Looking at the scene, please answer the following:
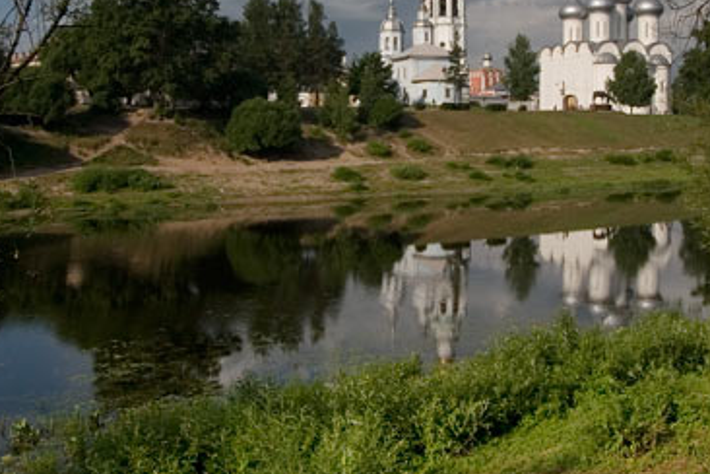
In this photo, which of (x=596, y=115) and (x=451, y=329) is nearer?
(x=451, y=329)

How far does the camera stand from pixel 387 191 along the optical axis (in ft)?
138

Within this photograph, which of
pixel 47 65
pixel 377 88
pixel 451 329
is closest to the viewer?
pixel 451 329

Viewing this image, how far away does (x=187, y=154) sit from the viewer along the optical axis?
142 ft

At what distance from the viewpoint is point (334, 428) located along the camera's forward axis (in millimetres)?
6481

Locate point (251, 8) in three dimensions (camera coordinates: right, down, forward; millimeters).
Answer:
(-7535, -16819, 67174)

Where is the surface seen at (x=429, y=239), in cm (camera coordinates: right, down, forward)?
(240, 5, 2904)

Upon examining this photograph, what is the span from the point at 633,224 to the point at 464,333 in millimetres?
17684

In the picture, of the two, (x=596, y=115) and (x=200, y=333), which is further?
(x=596, y=115)

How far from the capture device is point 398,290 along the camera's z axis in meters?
21.2

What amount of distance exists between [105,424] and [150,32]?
35.8 metres

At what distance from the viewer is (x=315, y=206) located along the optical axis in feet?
125

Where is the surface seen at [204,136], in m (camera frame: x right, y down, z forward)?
(-7.16, -4.90, 44.82)

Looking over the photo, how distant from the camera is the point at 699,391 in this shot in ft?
31.1

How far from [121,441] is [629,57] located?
6527cm

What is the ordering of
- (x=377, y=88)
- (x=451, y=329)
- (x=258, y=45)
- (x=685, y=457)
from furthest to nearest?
(x=258, y=45) → (x=377, y=88) → (x=451, y=329) → (x=685, y=457)

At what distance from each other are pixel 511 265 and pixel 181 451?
1665 cm

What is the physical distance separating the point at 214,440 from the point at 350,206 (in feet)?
96.4

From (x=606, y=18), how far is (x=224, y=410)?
7214 centimetres

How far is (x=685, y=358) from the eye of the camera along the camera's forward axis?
36.4ft

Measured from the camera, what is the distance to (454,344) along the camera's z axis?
51.4 ft

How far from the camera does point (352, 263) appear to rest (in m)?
25.0

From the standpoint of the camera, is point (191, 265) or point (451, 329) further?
point (191, 265)
